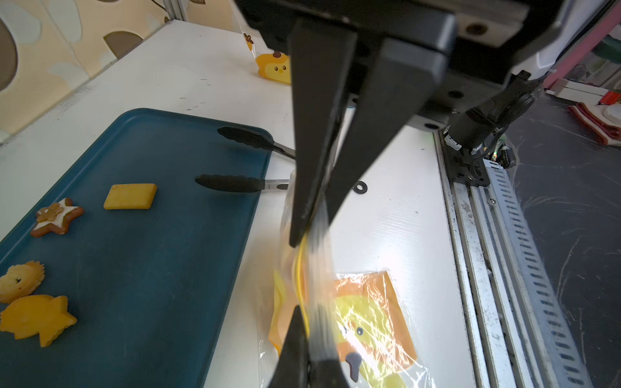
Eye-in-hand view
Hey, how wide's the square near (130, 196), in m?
0.035

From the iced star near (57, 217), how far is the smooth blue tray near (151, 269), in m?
0.134

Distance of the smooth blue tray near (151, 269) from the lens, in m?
0.254

